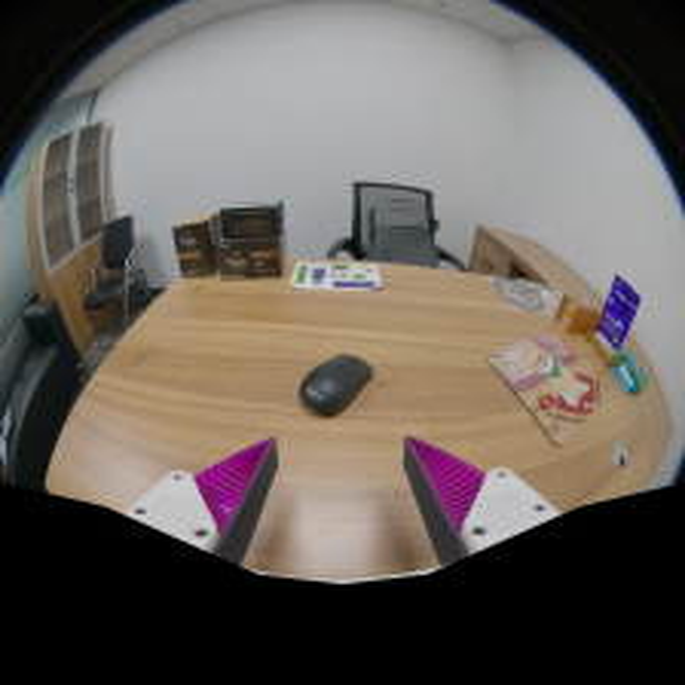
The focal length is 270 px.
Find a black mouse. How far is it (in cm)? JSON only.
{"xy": [334, 383], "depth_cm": 31.2}
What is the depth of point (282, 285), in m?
0.56
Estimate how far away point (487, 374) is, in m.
0.38
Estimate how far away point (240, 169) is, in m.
1.39
